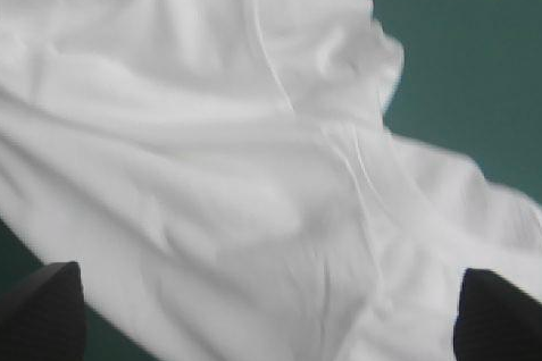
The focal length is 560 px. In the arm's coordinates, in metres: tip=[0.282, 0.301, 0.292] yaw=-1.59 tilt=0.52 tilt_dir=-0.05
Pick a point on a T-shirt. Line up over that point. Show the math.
T-shirt: pixel (186, 116)
Spot straight below the gripper: (257, 269)
Gap right in the picture ≈ -0.042 m
Gap up in the picture ≈ 0.083 m
Picture right, in the arm's axes = (cos(yaw), sin(yaw)) = (cos(-1.59), sin(-1.59)) = (-0.019, -1.000)
Picture up, in the arm's axes = (-sin(yaw), cos(yaw)) = (1.000, -0.019)
Move = gap right × picture right + gap up × picture up = -0.042 × (-0.019, -1.000) + 0.083 × (1.000, -0.019) = (0.084, 0.040) m
Target = tip + move = (0.282, 0.301) + (0.084, 0.040) = (0.366, 0.341) m
Length of the move = √(0.084² + 0.040²) = 0.093 m
Lined up before the move (within 0.02 m)? 0.093 ≥ 0.02, so no
